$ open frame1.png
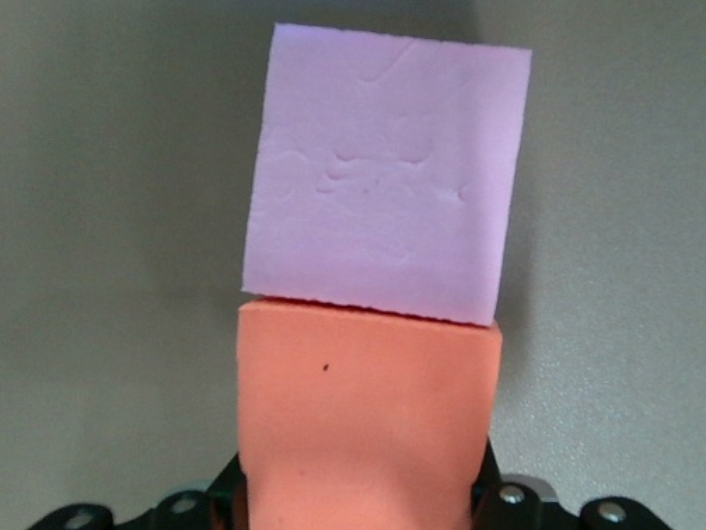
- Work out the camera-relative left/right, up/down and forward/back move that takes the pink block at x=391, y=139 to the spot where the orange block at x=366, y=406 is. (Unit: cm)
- 0.5 centimetres left, 5.9 centimetres down, 0.4 centimetres back
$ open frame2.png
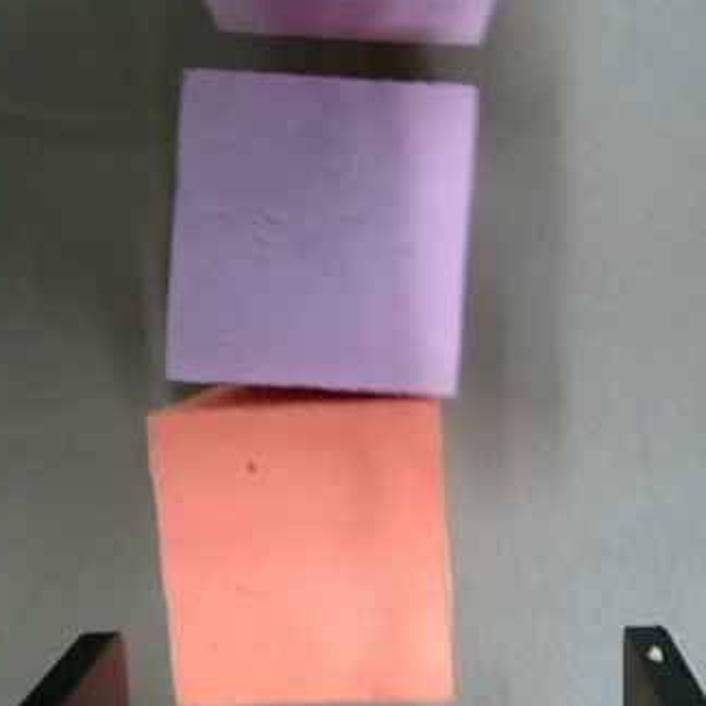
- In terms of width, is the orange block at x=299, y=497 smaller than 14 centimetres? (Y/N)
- Y
